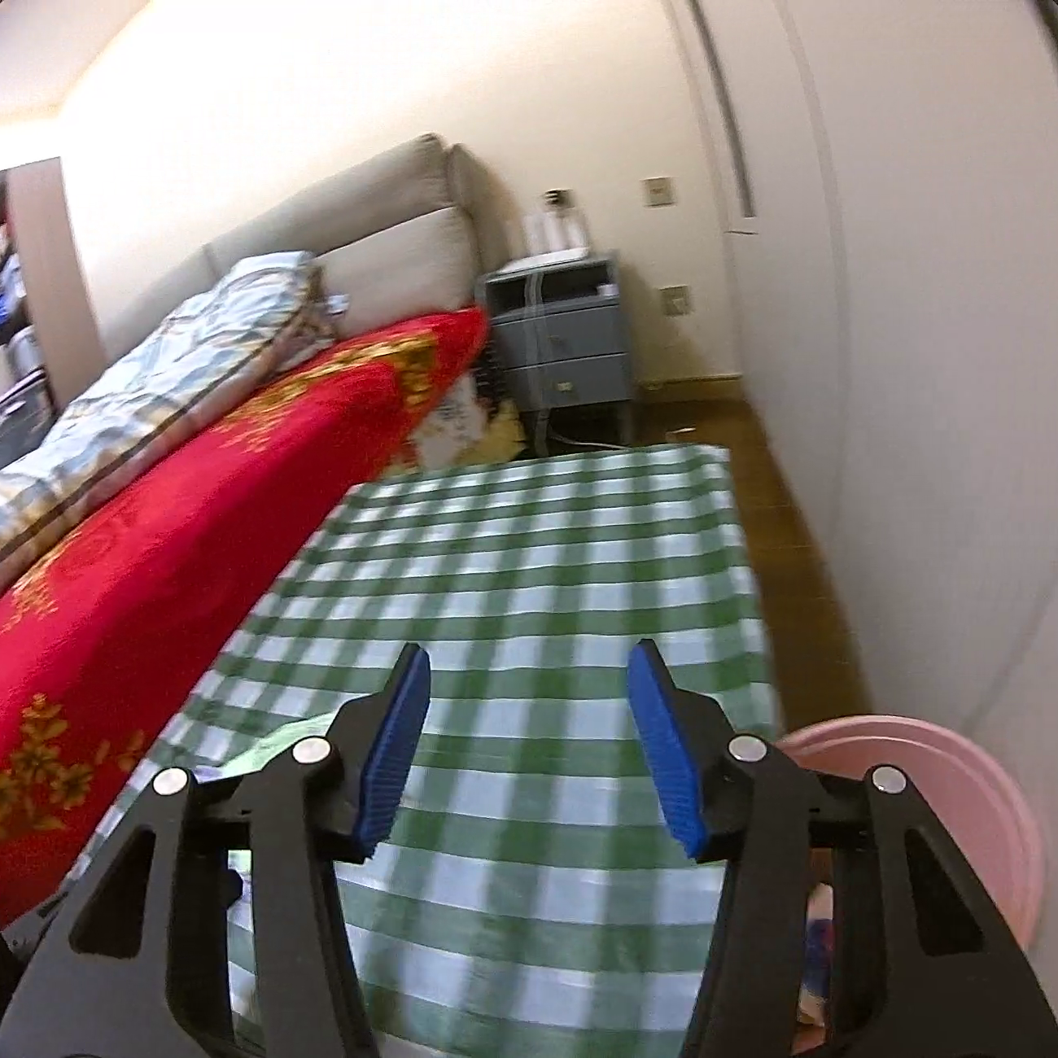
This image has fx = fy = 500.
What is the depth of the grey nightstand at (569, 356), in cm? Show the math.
Real size ≈ 31.3 cm
Opposite edges: (504, 366), (630, 347)
Apparent size = √((630 - 504)² + (366 - 347)²) = 127 px
Depth = focal length · real size / apparent size = 500 · 31.3 / 127 = 123.2 cm
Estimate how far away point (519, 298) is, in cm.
117.7
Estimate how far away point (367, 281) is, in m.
1.166
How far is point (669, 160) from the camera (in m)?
1.094
